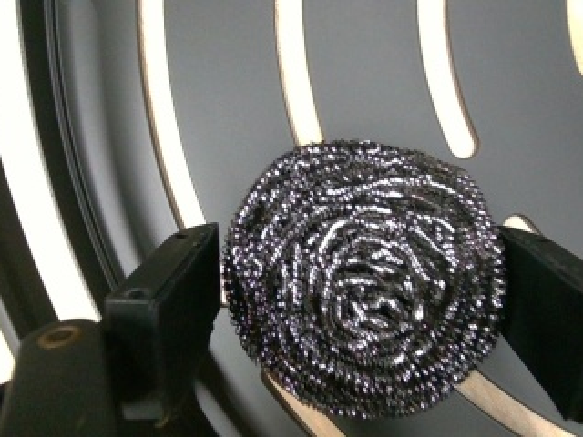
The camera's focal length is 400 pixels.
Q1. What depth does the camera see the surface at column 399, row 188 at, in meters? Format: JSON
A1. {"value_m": 0.073}

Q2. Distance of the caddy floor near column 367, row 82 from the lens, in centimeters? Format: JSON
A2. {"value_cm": 11.2}

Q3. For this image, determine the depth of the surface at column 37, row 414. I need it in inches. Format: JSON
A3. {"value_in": 1.9}

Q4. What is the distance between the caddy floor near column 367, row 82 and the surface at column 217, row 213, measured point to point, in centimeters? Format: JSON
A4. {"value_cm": 5.8}

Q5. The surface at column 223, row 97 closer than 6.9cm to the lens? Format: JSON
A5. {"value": false}

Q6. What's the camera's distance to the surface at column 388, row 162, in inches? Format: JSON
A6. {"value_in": 2.9}

